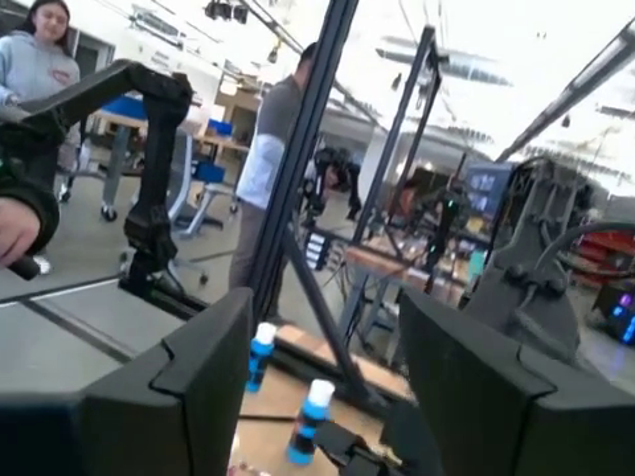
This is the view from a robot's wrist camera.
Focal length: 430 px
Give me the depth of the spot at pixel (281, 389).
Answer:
26.1 inches
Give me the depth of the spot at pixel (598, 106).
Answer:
180.5 inches
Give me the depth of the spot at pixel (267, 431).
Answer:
21.8 inches
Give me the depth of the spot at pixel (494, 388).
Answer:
2.7 inches
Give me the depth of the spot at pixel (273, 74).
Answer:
199.3 inches
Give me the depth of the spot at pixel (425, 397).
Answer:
3.7 inches
